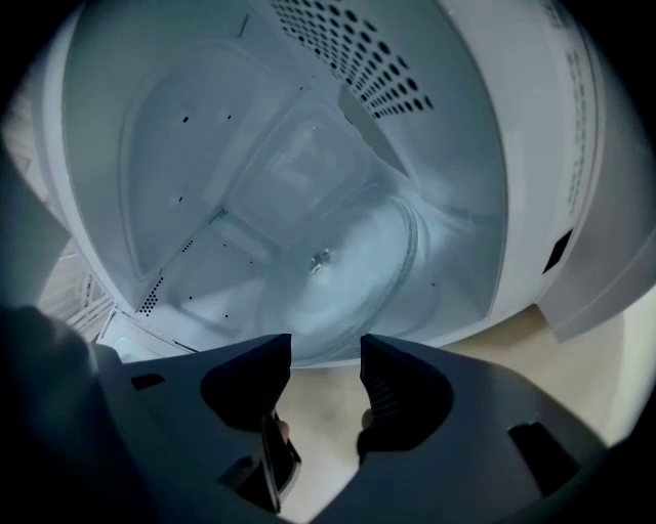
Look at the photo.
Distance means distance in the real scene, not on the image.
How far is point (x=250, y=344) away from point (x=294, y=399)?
170 mm
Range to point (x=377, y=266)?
142 mm
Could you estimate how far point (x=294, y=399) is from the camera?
161 mm
